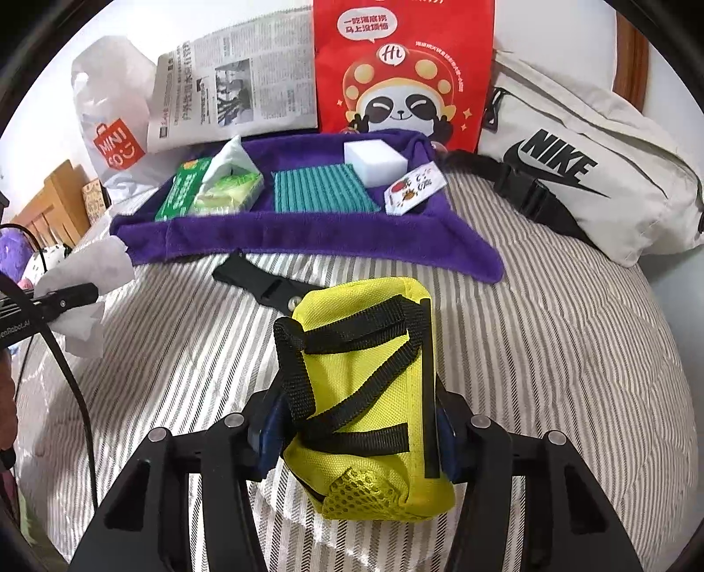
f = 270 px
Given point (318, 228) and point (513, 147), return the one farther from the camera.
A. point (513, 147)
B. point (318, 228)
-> A.
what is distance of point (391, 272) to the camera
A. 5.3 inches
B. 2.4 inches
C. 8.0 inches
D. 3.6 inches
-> C.
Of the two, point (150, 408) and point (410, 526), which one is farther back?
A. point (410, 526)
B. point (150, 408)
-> B.
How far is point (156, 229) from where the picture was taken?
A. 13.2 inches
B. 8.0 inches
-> B.
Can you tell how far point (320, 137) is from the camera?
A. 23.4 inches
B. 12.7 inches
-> B.
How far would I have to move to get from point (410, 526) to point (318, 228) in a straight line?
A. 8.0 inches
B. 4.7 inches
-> A.
